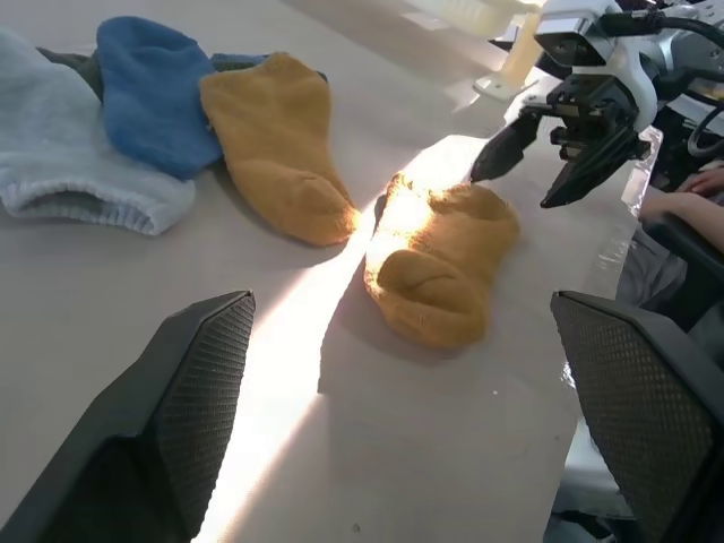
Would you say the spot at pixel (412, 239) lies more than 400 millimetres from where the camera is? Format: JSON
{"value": false}
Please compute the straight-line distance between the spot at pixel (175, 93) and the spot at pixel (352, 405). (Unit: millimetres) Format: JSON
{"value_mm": 237}
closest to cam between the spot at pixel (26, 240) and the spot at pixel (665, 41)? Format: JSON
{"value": "spot at pixel (26, 240)"}
